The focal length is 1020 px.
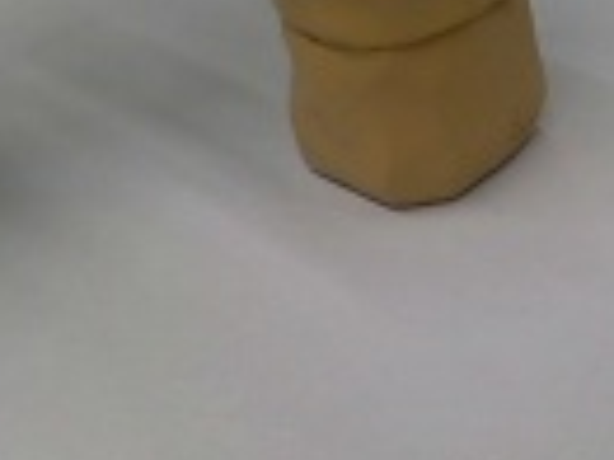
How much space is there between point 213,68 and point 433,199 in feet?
0.44

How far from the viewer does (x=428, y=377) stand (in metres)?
0.27

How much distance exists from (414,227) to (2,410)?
0.13 m

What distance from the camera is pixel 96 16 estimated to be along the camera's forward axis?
475 mm

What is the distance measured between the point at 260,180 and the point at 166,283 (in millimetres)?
55

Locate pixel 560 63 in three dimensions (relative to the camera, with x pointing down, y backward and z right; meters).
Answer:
(-0.062, -0.379, 0.095)

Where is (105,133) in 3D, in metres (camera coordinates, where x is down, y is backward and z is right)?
(-0.035, -0.391, -0.074)

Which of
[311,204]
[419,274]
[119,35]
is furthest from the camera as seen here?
[119,35]

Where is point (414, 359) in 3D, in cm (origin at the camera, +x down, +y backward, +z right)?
(3.5, -27.1, 2.9)

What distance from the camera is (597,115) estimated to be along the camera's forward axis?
34.8 centimetres

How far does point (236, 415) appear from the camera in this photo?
266 mm

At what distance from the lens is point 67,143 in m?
0.39

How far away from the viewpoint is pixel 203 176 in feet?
1.17

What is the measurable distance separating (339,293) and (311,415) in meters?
0.05

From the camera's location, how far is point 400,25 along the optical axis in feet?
0.94

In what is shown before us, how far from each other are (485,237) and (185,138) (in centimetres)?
12.7

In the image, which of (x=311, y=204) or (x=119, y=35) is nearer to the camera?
(x=311, y=204)

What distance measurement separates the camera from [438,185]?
0.32 meters

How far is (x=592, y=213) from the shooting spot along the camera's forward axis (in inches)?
12.03

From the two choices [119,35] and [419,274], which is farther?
[119,35]

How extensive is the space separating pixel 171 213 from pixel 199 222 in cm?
1.2

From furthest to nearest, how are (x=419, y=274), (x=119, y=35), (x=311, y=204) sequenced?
(x=119, y=35)
(x=311, y=204)
(x=419, y=274)
